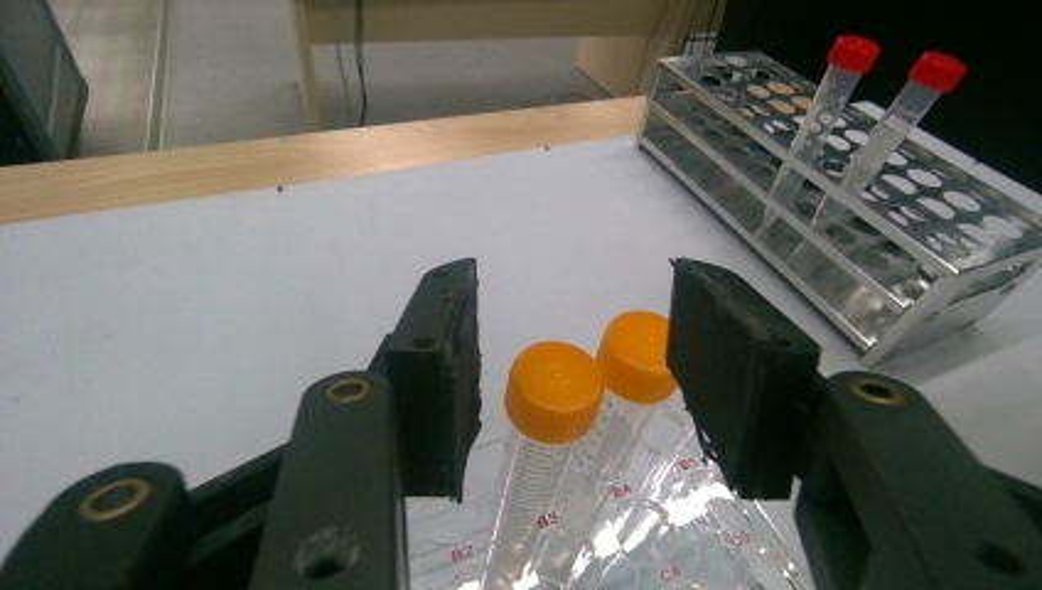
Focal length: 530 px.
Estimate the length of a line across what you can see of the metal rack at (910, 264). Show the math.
Real size ≈ 25.1 cm
Opposite edges: (647, 108), (990, 312)
Size in pixels = √((990 - 647)² + (312 - 108)²) = 399 px
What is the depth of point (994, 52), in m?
0.899
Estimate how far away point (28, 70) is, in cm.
117.7
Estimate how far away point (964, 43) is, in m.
0.937
